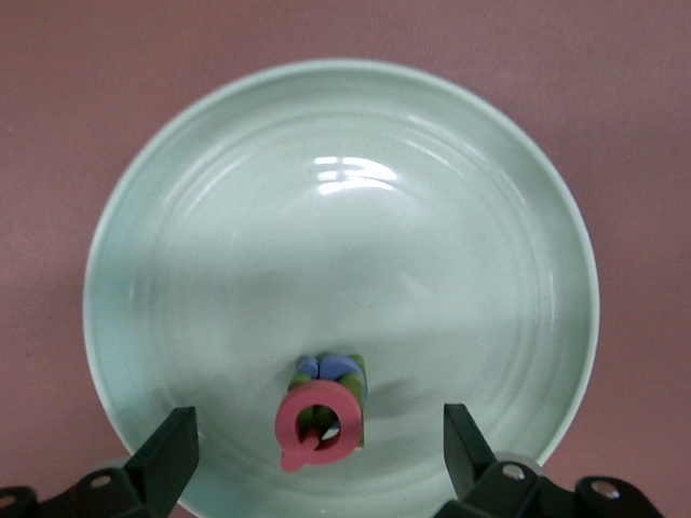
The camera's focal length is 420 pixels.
Q: Find the depth of the surface at (x=162, y=352). Use a full sentence.
A: Relative to the camera, the surface at (x=162, y=352) sits at a depth of 18 cm.
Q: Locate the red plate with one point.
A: I can't tell, because I don't see any red plate.
Q: Locate the mint green plate with one point.
A: (x=346, y=248)
Q: What distance is there between the surface at (x=98, y=139) and the surface at (x=209, y=28)? Use a full sentence.
A: The direct distance between the surface at (x=98, y=139) and the surface at (x=209, y=28) works out to 6 cm.
